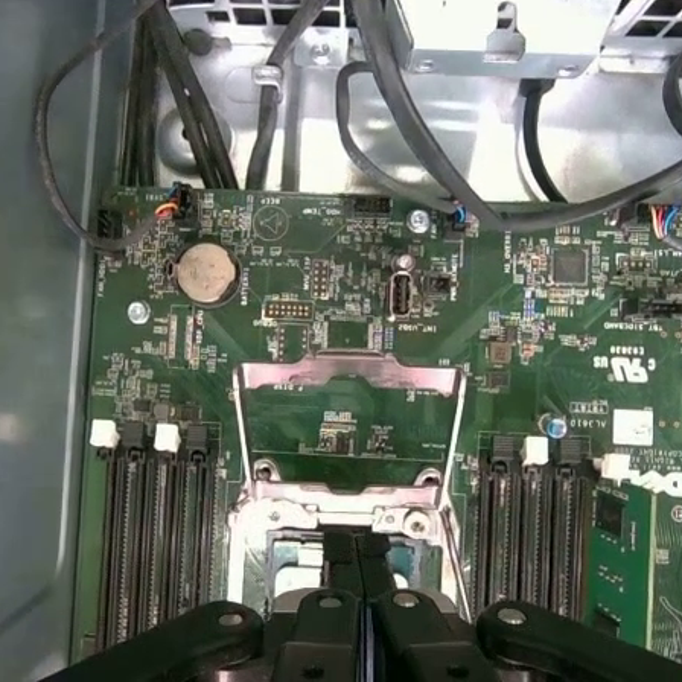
the coin battery at (204, 273) width (real) = 2.2 centimetres
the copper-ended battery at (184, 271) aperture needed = Not in frame
